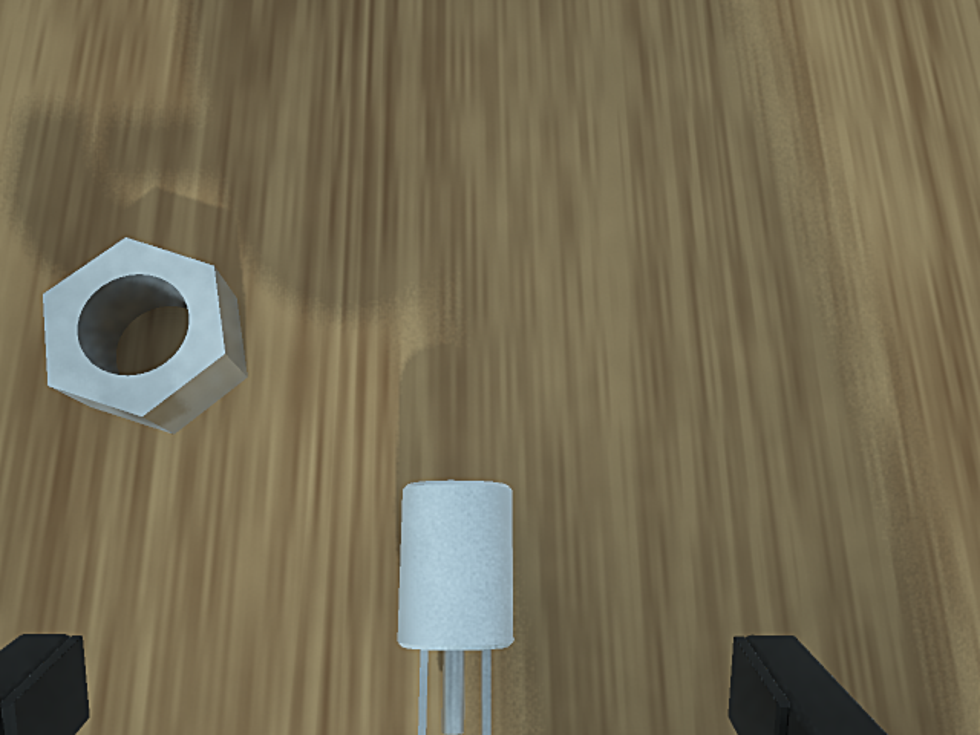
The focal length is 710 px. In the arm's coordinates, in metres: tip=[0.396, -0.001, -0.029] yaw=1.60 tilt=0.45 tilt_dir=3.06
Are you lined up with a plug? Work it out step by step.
Plug: at (457, 585)
Where the gripper would land: (420, 641)
Offset right in the image ≈ 0.008 m
Offset up in the image ≈ 0.013 m
Image right, in the arm's axes = (cos(yaw), sin(yaw)) = (cos(1.60), sin(1.60)) = (-0.029, 1.000)
Image up, in the arm's axes = (-sin(yaw), cos(yaw)) = (-1.000, -0.029)
Move = offset right × image right + offset up × image up = 0.008 × (-0.029, 1.000) + 0.013 × (-1.000, -0.029) = (-0.013, 0.008) m
Target = tip + move = (0.396, -0.001) + (-0.013, 0.008) = (0.383, 0.007) m
Distance to move = √((-0.013)² + 0.008²) = 0.015 m
Lined up (within 0.02 m)? 0.015 < 0.02, so yes
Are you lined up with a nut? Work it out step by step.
Nut: at (114, 305)
Where the gripper would land: (420, 641)
Offset right in the image ≈ -0.076 m
Offset up in the image ≈ 0.077 m
Image right, in the arm's axes = (cos(yaw), sin(yaw)) = (cos(1.60), sin(1.60)) = (-0.029, 1.000)
Image up, in the arm's axes = (-sin(yaw), cos(yaw)) = (-1.000, -0.029)
Move = offset right × image right + offset up × image up = -0.076 × (-0.029, 1.000) + 0.077 × (-1.000, -0.029) = (-0.075, -0.078) m
Target = tip + move = (0.396, -0.001) + (-0.075, -0.078) = (0.321, -0.079) m
Distance to move = √((-0.075)² + (-0.078)²) = 0.108 m
Lined up (within 0.02 m)? 0.108 ≥ 0.02, so no
